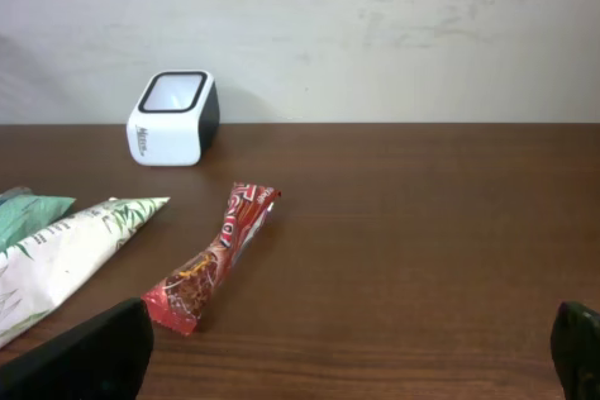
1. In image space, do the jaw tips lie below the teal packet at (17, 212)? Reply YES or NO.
YES.
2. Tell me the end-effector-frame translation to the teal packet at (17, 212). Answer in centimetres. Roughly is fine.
Move the gripper 31 centimetres to the left, 12 centimetres down and 25 centimetres forward.
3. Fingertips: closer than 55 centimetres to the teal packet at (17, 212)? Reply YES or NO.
YES
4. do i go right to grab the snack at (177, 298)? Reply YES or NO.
NO
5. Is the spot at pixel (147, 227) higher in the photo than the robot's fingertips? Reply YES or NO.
YES.
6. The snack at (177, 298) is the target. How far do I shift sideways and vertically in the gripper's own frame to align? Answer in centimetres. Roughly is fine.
To line the gripper up with the snack at (177, 298) in its own frame, it should move 13 centimetres to the left and 14 centimetres down.
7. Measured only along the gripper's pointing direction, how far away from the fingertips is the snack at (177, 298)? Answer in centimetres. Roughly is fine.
Something like 17 centimetres.
